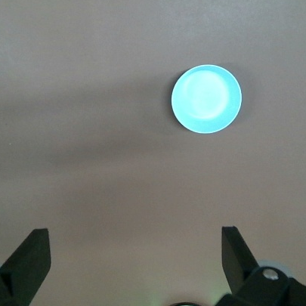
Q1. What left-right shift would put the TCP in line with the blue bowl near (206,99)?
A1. Right 108 millimeters.

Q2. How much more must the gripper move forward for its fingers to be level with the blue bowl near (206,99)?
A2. 377 millimeters.

